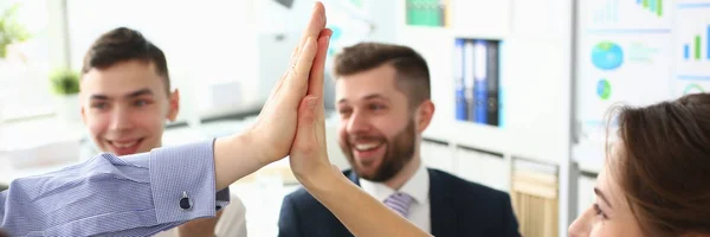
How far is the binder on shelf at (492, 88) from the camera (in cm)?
383.8
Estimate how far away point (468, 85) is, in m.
3.967
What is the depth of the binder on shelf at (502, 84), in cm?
383.2
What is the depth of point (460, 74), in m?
4.031
